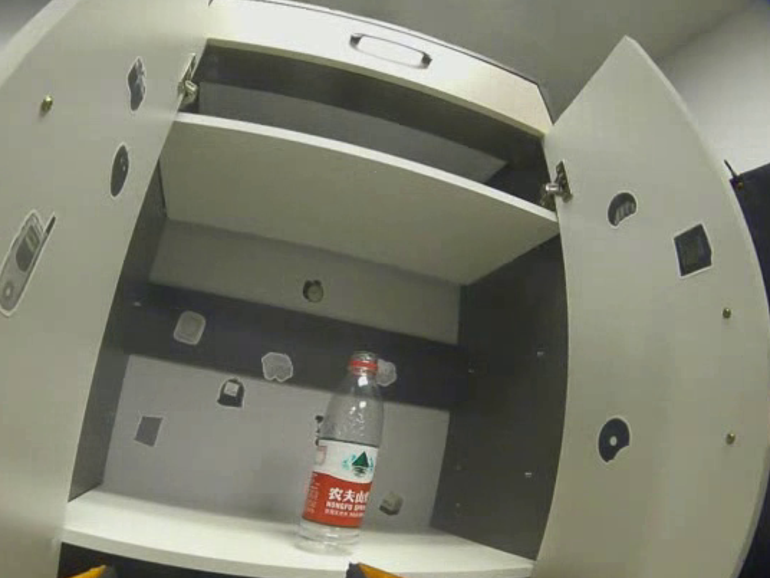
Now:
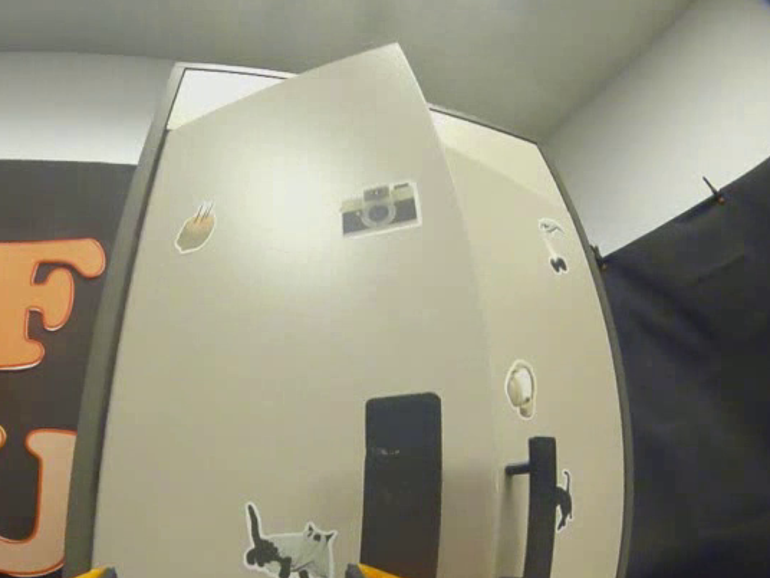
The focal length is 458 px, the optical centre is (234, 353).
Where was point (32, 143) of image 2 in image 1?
hidden
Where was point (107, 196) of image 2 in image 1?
hidden
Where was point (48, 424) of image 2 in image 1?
hidden
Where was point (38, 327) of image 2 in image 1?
hidden
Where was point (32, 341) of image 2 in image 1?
hidden
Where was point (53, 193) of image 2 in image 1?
hidden
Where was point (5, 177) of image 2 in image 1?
hidden
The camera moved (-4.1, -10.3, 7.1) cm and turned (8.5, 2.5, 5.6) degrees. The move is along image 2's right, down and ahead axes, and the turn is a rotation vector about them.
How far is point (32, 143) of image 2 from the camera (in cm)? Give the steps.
Same point in image 1: hidden, so can't triangulate
Depth ≈ 131.7 cm
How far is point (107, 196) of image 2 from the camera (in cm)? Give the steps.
Same point in image 1: hidden, so can't triangulate
Depth ≈ 88.8 cm
